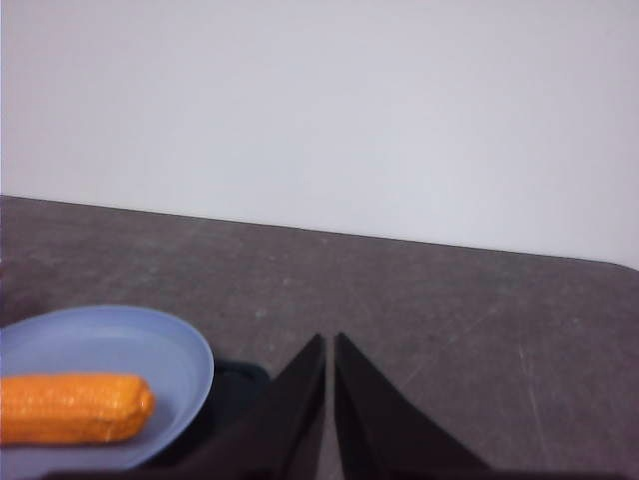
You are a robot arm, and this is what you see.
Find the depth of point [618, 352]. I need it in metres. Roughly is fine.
0.50m

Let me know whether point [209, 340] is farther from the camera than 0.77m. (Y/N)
N

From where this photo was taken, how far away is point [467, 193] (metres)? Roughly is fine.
0.72m

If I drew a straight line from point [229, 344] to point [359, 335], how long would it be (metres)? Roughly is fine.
0.14m

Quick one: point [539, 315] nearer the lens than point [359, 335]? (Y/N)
N

